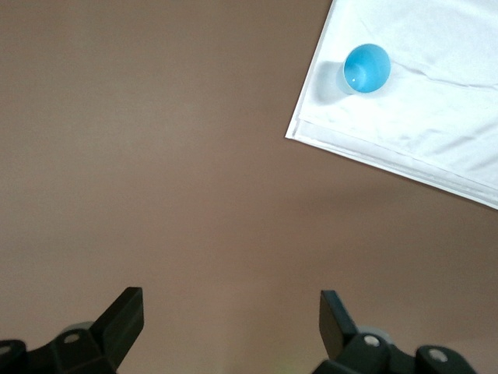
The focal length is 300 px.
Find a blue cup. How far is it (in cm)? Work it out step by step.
Pixel: (366, 70)
Edge pixels: (341, 68), (390, 68)
Apparent size = 390 - 341 = 49 px
True size ≈ 8.2 cm
Distance from the camera = focal length * true size / apparent size = 300 * 8.2 / 49 = 50.2 cm
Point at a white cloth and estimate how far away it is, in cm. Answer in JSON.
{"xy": [426, 128], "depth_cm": 57.1}
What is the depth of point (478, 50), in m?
0.542
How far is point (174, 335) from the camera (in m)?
0.668
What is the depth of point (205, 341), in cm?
67.0
